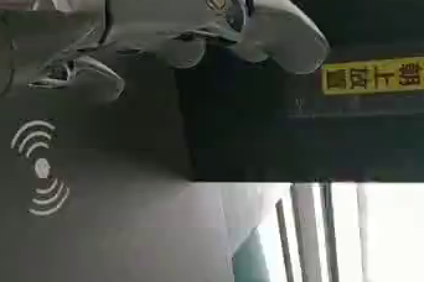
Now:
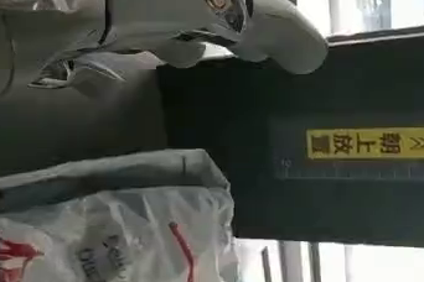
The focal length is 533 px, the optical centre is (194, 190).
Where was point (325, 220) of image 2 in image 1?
[341, 159]
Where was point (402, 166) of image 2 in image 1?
[422, 98]
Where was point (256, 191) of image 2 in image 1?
[271, 132]
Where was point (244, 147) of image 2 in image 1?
[256, 88]
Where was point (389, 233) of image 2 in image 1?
[409, 169]
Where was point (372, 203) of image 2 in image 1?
[391, 139]
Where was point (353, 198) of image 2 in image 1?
[371, 135]
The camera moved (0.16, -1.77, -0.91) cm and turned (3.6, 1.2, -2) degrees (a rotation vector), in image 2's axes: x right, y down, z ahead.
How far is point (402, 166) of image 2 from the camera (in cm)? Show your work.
Same point in image 1: (422, 98)
Lens distortion: small
Without the rotation = (422, 98) rotated by (-3.6, -1.2, 2) degrees = (410, 140)
Shift in y = 140 - 166 = -26 px
Pixels from centre = 140 - 190 = -50 px
Depth = (focal length * move down - pixels from centre * move ahead) / shift = (533 * (-1.77) - (-50) * (-0.91)) / (-26) = (-943.41 - 45.5) / (-26) = -988.91 / (-26) = 38.0 cm
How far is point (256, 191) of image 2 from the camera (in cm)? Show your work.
Same point in image 1: (271, 132)
Lens distortion: small
Without the rotation = (271, 132) rotated by (-3.6, -1.2, 2) degrees = (261, 168)
Shift in y = 168 - 191 = -23 px
Pixels from centre = 168 - 190 = -22 px
Depth = (focal length * move down - pixels from centre * move ahead) / shift = (533 * (-1.77) - (-22) * (-0.91)) / (-23) = (-943.41 - 20.02) / (-23) = -963.43 / (-23) = 41.9 cm
